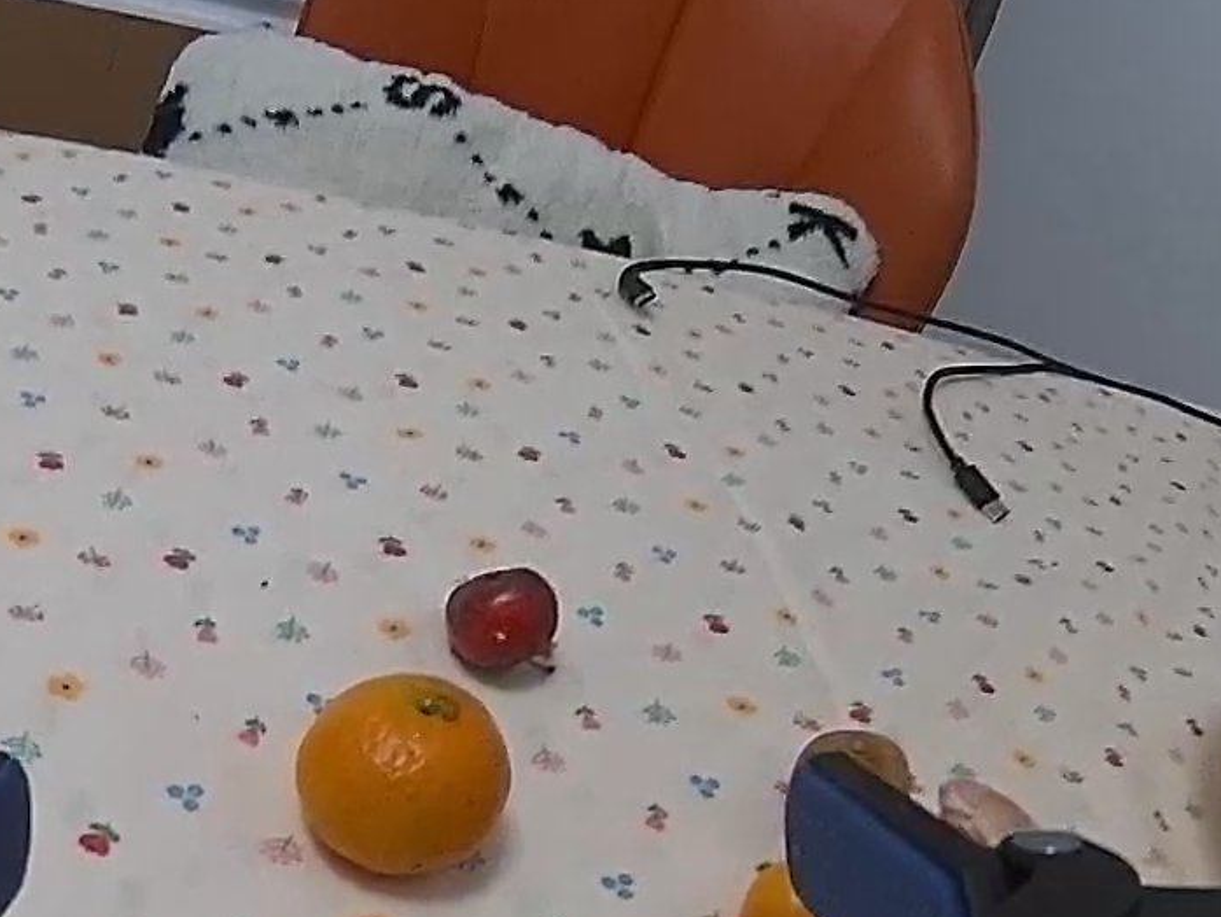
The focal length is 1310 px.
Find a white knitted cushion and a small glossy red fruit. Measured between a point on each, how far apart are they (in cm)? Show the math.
White knitted cushion: pixel (516, 158), depth ~ 82.4 cm
Small glossy red fruit: pixel (502, 616), depth ~ 29.2 cm
Difference across the image ~ 23.4 cm
Depth difference = 82.4 - 29.2 = 53.2 cm
Straight-line distance = sqrt(difference across the image**2 + depth difference**2) = sqrt(23.4**2 + 53.2**2) = 58.1 cm
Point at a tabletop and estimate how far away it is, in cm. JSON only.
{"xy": [9, 482], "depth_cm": 31.1}
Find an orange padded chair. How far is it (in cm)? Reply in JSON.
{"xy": [674, 27], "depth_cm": 90.6}
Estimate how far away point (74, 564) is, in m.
0.293
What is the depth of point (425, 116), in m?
0.815
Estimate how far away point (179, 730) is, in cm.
26.2
